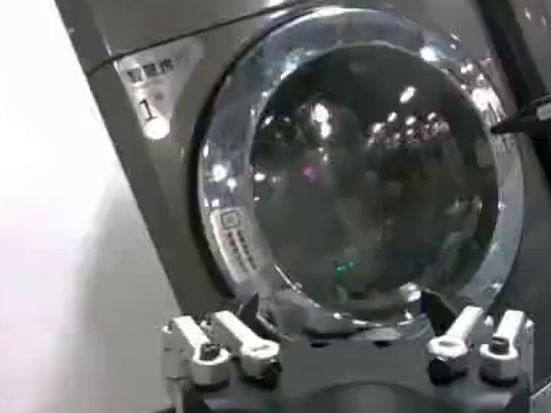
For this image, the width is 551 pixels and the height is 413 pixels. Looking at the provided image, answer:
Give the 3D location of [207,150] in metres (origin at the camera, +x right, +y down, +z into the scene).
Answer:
(-0.097, -0.082, 0.649)

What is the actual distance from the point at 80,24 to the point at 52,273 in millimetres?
938

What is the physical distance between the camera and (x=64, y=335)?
1384 mm

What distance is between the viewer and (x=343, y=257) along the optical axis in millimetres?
705

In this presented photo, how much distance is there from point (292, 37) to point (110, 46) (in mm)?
267

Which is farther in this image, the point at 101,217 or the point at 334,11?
the point at 101,217

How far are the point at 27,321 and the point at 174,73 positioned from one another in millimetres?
1057

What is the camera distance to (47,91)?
1441 mm

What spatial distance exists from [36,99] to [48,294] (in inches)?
23.56

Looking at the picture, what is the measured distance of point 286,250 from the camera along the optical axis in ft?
2.259

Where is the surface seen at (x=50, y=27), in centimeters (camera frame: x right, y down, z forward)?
(-70.6, -57.0, 146.0)

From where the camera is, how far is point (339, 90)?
2.366ft

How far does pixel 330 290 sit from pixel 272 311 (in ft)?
0.362

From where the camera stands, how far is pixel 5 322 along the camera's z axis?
1.364 metres

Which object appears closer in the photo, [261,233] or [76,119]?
[261,233]

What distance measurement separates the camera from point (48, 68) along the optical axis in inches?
56.99

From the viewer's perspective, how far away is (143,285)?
1.439 m

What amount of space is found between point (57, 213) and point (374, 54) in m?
1.121

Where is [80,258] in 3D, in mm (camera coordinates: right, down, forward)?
(-593, 160, 1413)

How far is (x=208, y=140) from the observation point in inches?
25.60

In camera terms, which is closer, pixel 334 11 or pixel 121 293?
pixel 334 11
